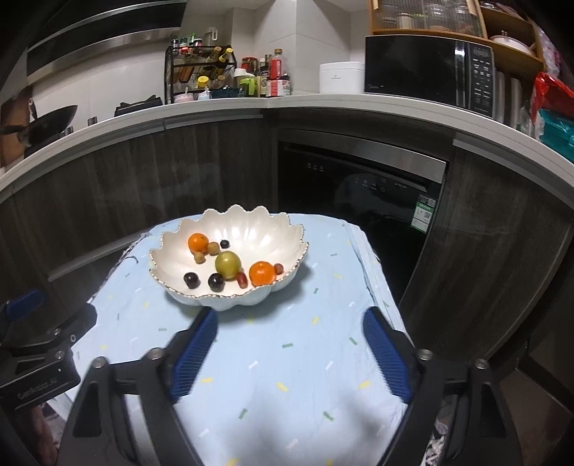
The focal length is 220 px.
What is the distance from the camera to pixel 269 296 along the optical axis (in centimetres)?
35.9

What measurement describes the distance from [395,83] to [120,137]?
0.830 meters

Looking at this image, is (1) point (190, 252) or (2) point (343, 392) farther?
(1) point (190, 252)

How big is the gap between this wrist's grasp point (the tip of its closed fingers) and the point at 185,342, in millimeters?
67

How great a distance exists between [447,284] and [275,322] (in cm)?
41.1

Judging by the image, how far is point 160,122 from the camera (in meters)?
0.500

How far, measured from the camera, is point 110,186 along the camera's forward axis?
0.486 m

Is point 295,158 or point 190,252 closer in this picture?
point 190,252

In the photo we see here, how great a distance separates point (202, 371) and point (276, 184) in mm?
741

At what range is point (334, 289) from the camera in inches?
14.55

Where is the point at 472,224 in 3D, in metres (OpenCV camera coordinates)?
(0.375, -0.050, 0.339)

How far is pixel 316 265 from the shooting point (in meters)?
0.424

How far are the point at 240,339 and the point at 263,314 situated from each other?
2.21 inches

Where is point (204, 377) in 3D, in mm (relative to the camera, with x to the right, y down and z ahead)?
(-107, 162, 232)

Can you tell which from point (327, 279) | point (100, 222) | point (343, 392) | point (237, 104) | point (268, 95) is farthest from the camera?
point (268, 95)

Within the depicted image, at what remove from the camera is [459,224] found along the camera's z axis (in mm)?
364

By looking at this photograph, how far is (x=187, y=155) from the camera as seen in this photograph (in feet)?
1.997

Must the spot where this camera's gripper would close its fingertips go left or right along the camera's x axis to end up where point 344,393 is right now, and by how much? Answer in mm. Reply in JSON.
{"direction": "right", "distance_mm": 64}

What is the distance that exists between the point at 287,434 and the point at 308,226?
452mm

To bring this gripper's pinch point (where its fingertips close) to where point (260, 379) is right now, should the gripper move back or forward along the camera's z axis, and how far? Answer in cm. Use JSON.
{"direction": "forward", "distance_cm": 10.8}

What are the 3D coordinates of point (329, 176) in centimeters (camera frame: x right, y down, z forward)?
(11.8, -21.3, 62.5)

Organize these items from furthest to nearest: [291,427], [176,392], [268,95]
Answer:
[268,95], [291,427], [176,392]

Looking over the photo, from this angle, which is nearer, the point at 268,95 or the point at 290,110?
the point at 290,110

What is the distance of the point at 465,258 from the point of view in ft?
1.225

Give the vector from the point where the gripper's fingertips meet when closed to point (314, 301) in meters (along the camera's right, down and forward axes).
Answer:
(0.039, 0.047, 0.219)

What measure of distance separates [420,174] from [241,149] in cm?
58.3

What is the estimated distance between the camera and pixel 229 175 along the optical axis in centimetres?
73.9
